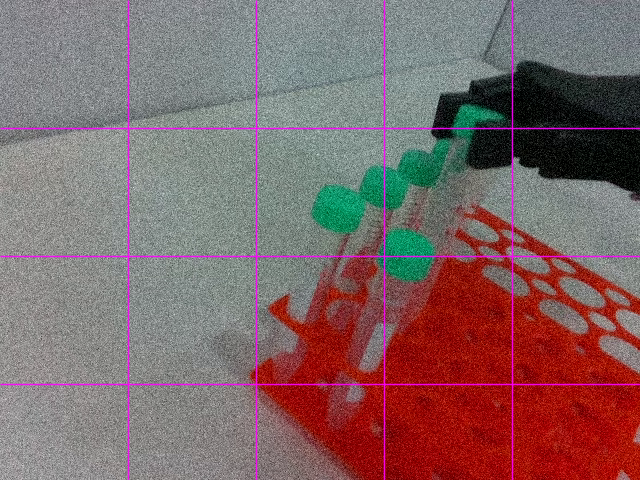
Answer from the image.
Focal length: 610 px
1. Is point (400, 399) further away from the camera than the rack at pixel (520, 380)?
no
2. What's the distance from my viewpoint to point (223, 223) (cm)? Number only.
40.1
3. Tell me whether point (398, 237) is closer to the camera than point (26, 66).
yes
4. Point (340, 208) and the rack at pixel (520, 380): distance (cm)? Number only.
13.5
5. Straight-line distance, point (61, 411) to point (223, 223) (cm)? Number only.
17.1
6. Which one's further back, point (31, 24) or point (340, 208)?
point (31, 24)
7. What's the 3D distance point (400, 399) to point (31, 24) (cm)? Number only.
33.2
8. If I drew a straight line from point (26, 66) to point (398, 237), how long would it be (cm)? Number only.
30.8
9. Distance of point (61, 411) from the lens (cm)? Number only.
25.9
